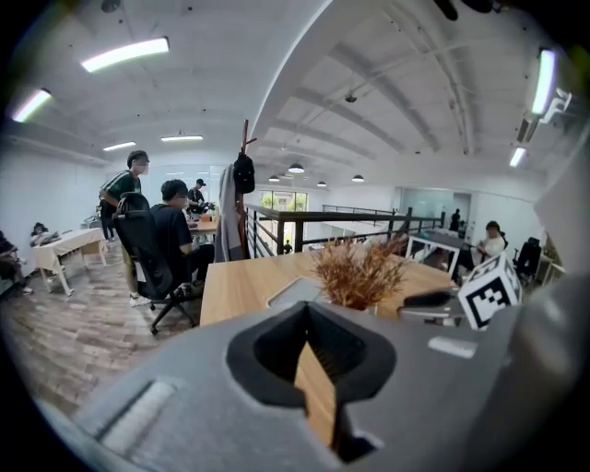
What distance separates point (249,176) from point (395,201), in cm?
656.8 cm
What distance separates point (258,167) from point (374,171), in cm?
540.5 cm
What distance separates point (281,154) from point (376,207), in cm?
491.8 cm
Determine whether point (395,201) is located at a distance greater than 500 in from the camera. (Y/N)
N
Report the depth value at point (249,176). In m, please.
0.889 m
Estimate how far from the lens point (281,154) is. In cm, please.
557.9 cm
